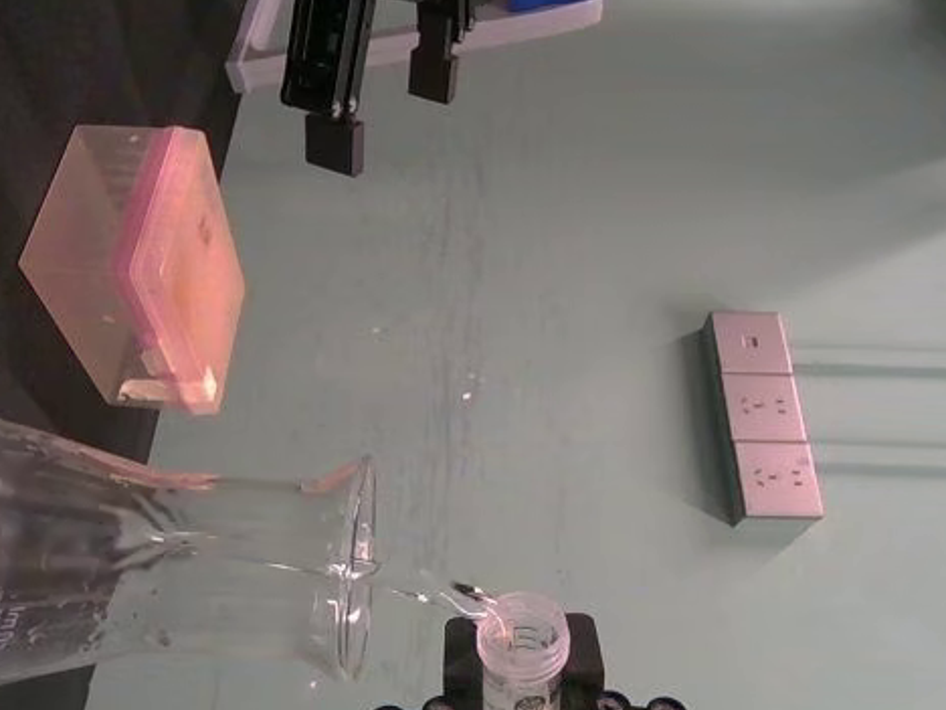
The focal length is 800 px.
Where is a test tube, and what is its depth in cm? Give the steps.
Pixel: (524, 628)
Opposite edges: (484, 697), (558, 697)
Span in pixels = 558 - 484 = 74 px
Actual span ≈ 1.4 cm
Depth = focal length · actual span / span in pixels = 800 · 1.4 / 74 = 15.1 cm
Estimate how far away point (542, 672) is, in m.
0.143
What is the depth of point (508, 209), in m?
1.017
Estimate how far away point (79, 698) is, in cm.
39.8
